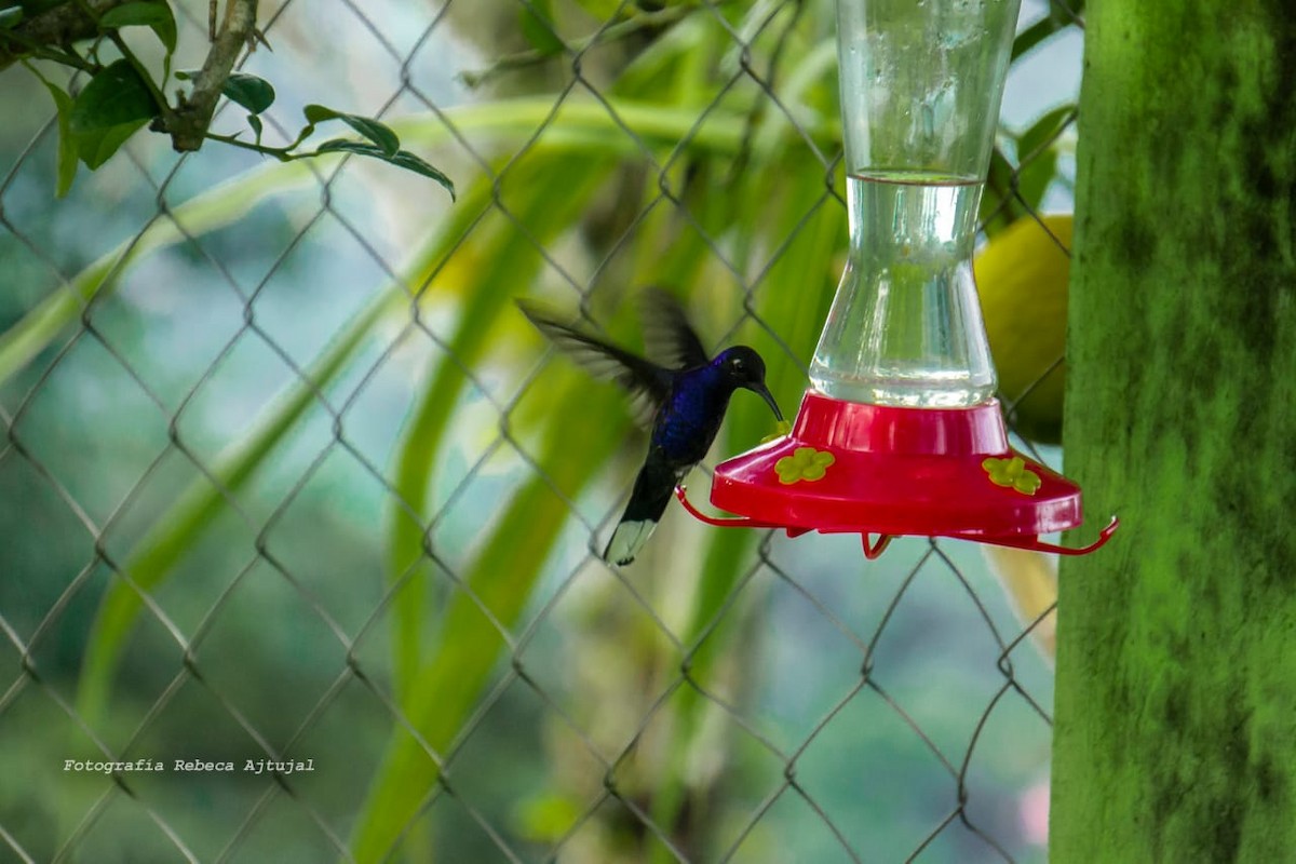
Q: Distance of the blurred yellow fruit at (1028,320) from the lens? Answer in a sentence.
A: The range from the camera to the blurred yellow fruit at (1028,320) is 48.7 inches.
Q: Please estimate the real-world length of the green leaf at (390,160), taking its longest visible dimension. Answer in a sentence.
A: The length of the green leaf at (390,160) is about 2.5 inches.
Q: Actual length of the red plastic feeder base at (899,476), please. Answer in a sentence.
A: Physically, the red plastic feeder base at (899,476) is about 7.6 inches in length.
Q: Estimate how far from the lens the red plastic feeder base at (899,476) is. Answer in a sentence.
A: From the viewpoint of this photo, the red plastic feeder base at (899,476) is 38.0 inches away.
